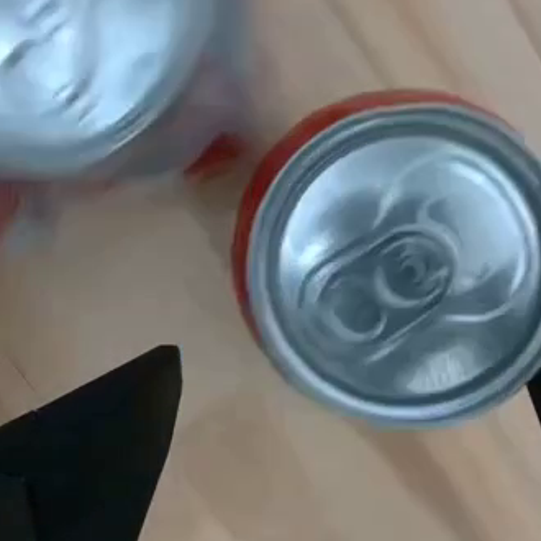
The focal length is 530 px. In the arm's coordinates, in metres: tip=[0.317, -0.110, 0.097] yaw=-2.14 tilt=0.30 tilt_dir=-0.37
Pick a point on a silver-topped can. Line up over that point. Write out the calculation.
Silver-topped can: pixel (50, 69)
Spot straight below the gripper: (359, 360)
Error right in the image ≈ -0.053 m
Error up in the image ≈ 0.053 m
Image right, in the arm's axes = (cos(yaw), sin(yaw)) = (cos(-2.14), sin(-2.14)) = (-0.539, -0.842)
Image up, in the arm's axes = (-sin(yaw), cos(yaw)) = (0.842, -0.539)
Move = error right × image right + error up × image up = -0.053 × (-0.539, -0.842) + 0.053 × (0.842, -0.539) = (0.073, 0.016) m
Goal = tip + move = (0.317, -0.110) + (0.073, 0.016) = (0.390, -0.094) m
Length of the move = √(0.073² + 0.016²) = 0.075 m
Lined up before moving (within 0.02 m)? 0.075 ≥ 0.02, so no
